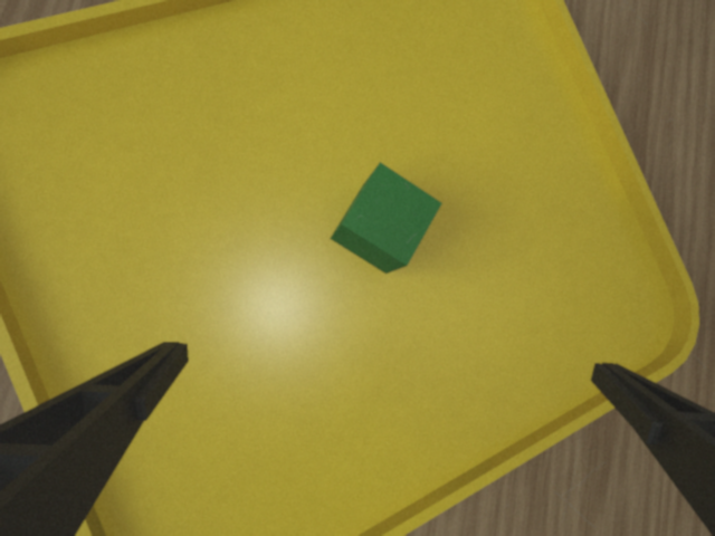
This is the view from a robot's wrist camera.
Any idea how far the spot at (423, 334) is from the block at (387, 220)? Answer in cm. Return JSON. -> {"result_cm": 5.3}
Is the block at (387, 220) less than 7 centimeters out from the lens? Return JSON. -> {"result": false}
At what distance from the camera does the tray at (285, 327) appear? Answer in cm. Return JSON. -> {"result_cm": 17.1}
Camera-to-spot at (21, 75) range? Answer in cm. Return JSON. -> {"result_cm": 16.1}
The spot at (280, 16) is how far from the tray at (285, 327)? Answer in cm. Return JSON. -> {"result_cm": 12.7}
How distant is the spot at (44, 91) from the spot at (604, 113)? Answer in cm. Return JSON. -> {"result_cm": 23.0}
Farther one, the spot at (483, 11) or the spot at (44, 91)? Return JSON. -> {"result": "spot at (483, 11)"}
